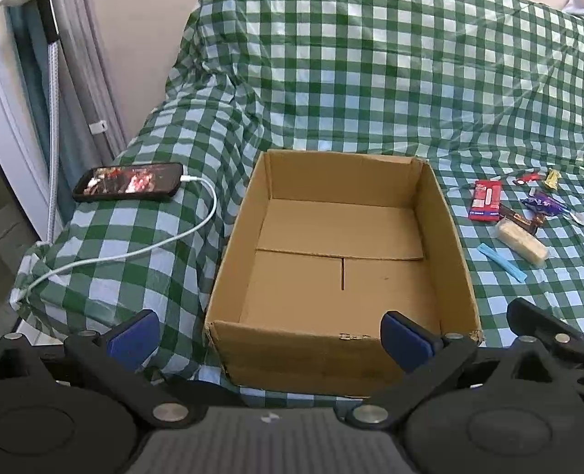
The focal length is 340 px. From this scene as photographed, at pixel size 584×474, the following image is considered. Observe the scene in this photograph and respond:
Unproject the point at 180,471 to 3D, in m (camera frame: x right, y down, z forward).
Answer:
(-0.017, 0.038, 0.043)

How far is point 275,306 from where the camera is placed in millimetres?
442

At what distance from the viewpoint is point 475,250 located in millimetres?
534

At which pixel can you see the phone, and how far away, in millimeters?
(129, 183), 419 millimeters

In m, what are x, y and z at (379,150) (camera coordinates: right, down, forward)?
(0.201, -0.195, 0.737)

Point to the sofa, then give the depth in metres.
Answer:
[396, 77], 0.708 metres

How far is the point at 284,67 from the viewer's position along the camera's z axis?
0.716 m

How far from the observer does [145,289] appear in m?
0.335

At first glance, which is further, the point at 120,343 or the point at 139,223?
the point at 139,223

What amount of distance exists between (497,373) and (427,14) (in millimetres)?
832

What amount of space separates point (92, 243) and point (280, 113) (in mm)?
554

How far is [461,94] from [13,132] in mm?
1268

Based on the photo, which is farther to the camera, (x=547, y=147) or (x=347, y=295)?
(x=547, y=147)

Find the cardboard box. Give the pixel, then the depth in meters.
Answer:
[342, 264], 0.493 meters

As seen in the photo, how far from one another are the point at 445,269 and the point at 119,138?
3.370 feet

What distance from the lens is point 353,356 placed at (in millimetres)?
313

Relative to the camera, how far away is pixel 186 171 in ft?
1.592

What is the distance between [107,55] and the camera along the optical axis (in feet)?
2.819

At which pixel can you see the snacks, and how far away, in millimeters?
[524, 214], 590 millimeters

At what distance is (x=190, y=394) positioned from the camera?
1.196ft

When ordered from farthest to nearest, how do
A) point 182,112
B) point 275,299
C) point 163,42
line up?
point 163,42 → point 182,112 → point 275,299
